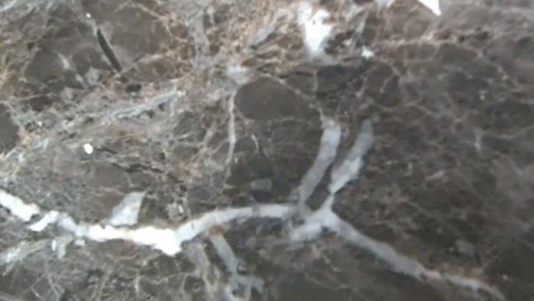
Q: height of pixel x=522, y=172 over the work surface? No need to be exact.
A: roughly 0 mm
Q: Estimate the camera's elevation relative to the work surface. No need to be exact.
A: roughly 135 mm
